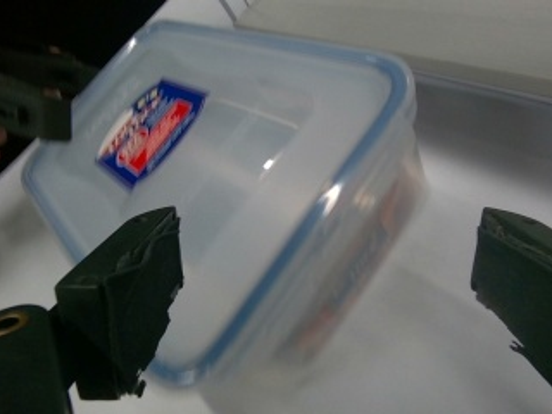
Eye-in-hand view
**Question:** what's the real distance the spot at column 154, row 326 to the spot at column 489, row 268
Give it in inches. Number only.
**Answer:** 3.0

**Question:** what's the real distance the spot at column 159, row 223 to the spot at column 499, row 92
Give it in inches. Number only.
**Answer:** 6.6

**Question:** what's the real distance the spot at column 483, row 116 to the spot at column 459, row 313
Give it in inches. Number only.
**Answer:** 3.6

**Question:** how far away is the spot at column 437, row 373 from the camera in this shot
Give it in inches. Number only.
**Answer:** 5.2

